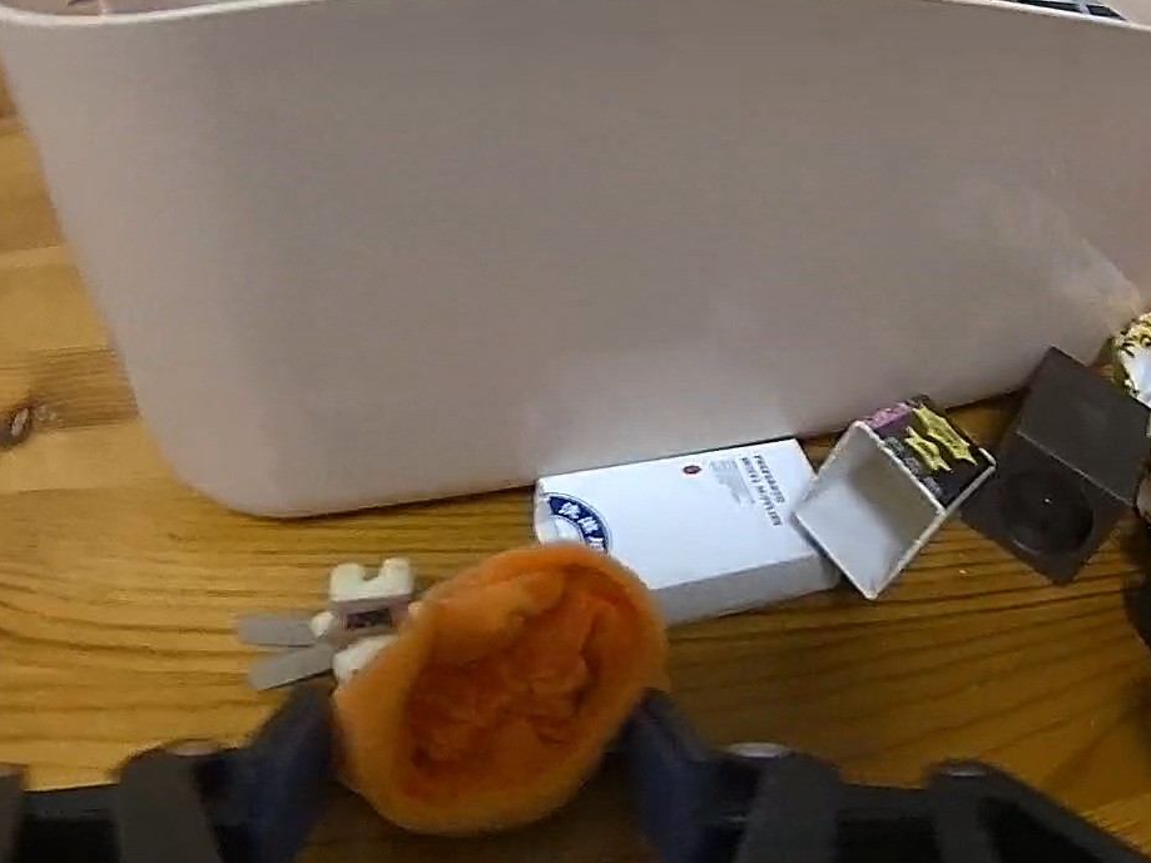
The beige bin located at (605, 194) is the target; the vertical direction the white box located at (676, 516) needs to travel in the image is up.
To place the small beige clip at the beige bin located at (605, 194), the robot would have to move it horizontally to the right in the image.
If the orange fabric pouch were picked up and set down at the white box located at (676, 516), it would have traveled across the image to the right.
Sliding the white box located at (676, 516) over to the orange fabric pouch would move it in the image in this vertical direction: down.
